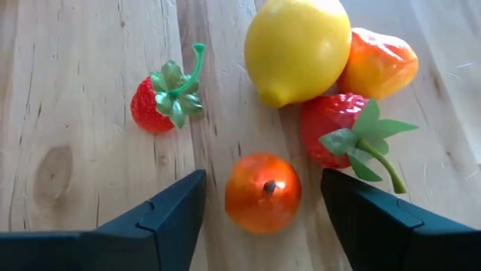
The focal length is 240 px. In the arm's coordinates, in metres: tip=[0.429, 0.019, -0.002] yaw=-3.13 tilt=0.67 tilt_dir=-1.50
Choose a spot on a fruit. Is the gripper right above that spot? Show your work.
Fruit: at (297, 38)
Where the gripper would land: (268, 176)
Offset right in the picture: about 0.012 m
Offset up in the picture: about 0.047 m
Picture right, in the arm's axes = (cos(yaw), sin(yaw)) = (cos(-3.13), sin(-3.13)) = (-1.000, -0.012)
Picture up, in the arm's axes = (-sin(yaw), cos(yaw)) = (0.012, -1.000)
Move = offset right * picture right + offset up * picture up = 0.012 * (-1.000, -0.012) + 0.047 * (0.012, -1.000) = (-0.011, -0.047) m
New position = tip + move = (0.429, 0.019) + (-0.011, -0.047) = (0.418, -0.028) m
Length of the move = sqrt((-0.011)^2 + (-0.047)^2) = 0.048 m
Lined up (within 0.02 m)? 0.048 >= 0.02, so no
